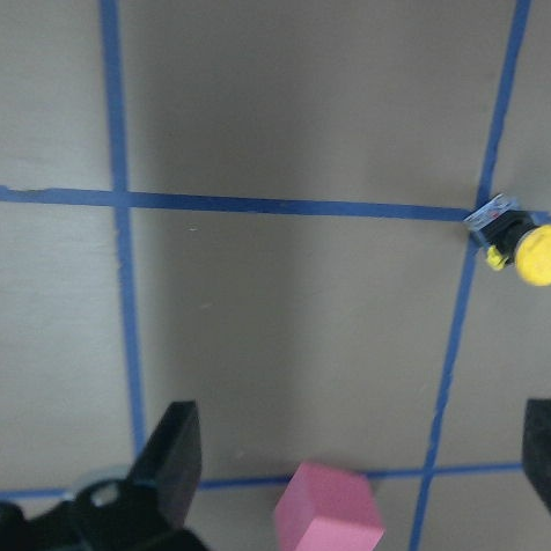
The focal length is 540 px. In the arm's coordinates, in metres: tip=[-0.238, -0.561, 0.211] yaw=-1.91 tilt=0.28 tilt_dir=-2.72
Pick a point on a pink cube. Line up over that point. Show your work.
Pink cube: at (327, 515)
Where the gripper would land: (281, 208)
Offset right in the picture ~ 0.017 m
Offset up in the picture ~ -0.224 m
Picture right, in the arm's axes = (cos(yaw), sin(yaw)) = (cos(-1.91), sin(-1.91)) = (-0.333, -0.943)
Picture up, in the arm's axes = (-sin(yaw), cos(yaw)) = (0.943, -0.333)
Move = offset right * picture right + offset up * picture up = 0.017 * (-0.333, -0.943) + (-0.224) * (0.943, -0.333) = (-0.217, 0.059) m
Goal = tip + move = (-0.238, -0.561) + (-0.217, 0.059) = (-0.455, -0.502) m
Length of the move = sqrt((-0.217)**2 + 0.059**2) = 0.225 m
Lined up already (within 0.02 m)? 0.225 >= 0.02, so no
